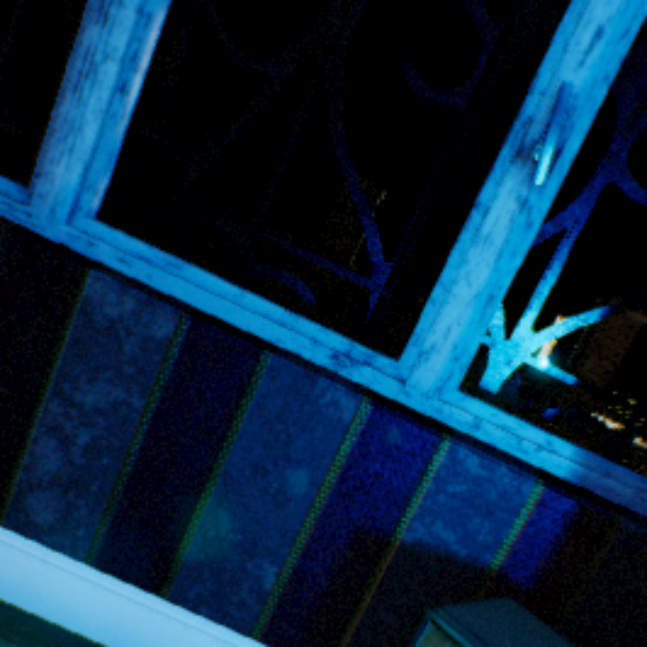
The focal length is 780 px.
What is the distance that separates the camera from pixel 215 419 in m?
1.63

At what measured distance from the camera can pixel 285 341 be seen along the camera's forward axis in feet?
5.57

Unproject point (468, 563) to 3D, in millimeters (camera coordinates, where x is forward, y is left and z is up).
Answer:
(1597, -311, -521)

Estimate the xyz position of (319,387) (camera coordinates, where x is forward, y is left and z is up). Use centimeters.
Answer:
(160, 1, -14)

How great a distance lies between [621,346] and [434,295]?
1455 centimetres

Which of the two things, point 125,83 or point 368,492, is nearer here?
point 368,492

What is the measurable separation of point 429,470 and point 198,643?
66 cm

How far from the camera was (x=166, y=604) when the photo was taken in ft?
5.51

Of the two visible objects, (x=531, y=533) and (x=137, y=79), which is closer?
(x=531, y=533)

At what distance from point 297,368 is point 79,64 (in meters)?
0.75

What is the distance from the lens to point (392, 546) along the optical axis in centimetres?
161

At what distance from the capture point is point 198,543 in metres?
1.66

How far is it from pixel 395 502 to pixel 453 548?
0.53 ft

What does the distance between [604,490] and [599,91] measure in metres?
0.82

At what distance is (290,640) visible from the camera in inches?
65.3

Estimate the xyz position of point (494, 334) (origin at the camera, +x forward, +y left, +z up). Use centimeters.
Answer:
(193, -42, -4)

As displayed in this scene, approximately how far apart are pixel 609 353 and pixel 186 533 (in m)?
14.7

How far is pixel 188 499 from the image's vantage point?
165 cm

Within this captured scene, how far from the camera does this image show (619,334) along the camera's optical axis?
1509 cm

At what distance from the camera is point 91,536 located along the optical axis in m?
1.69
